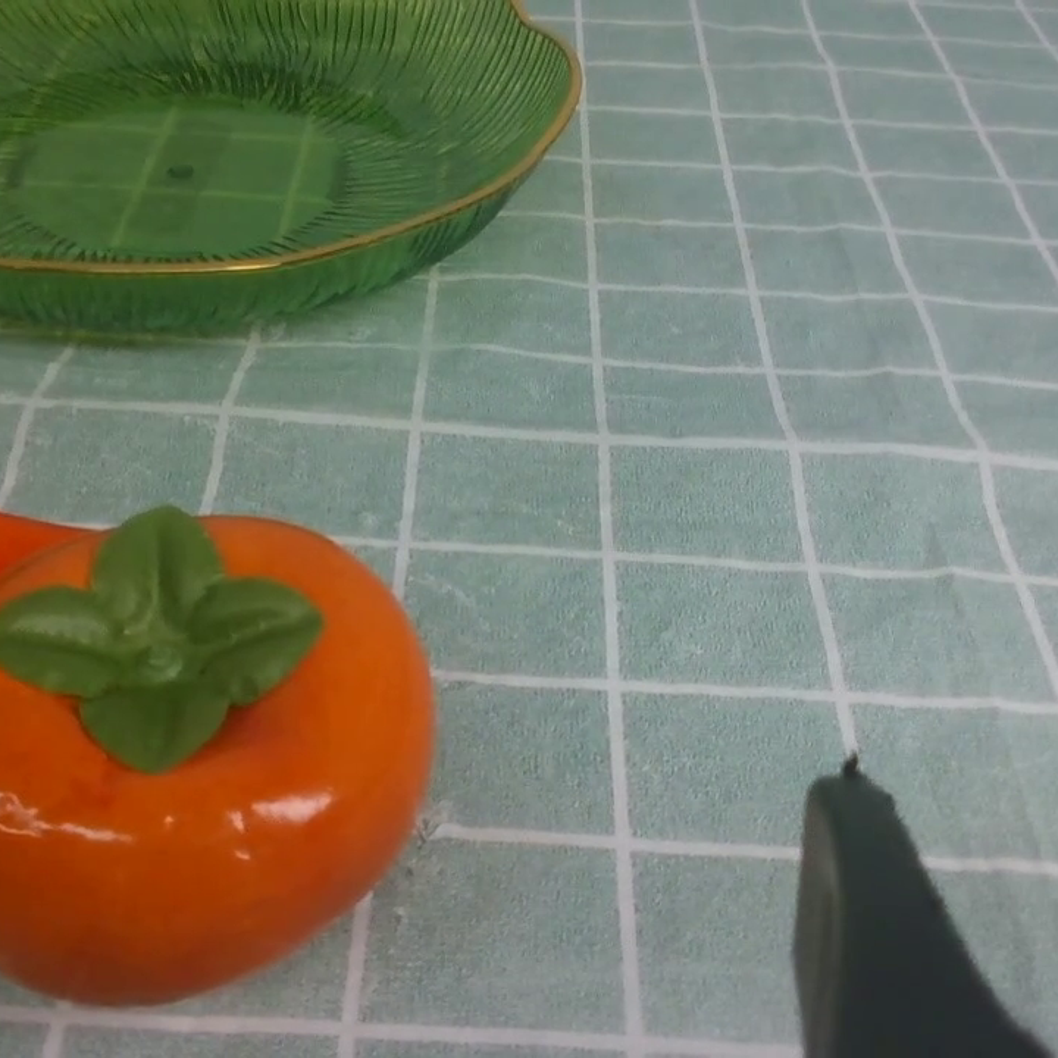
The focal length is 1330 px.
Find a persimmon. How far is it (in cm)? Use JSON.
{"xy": [156, 778], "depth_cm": 19.4}
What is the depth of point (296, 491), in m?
0.32
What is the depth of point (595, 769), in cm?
26.9
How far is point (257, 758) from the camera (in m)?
0.20
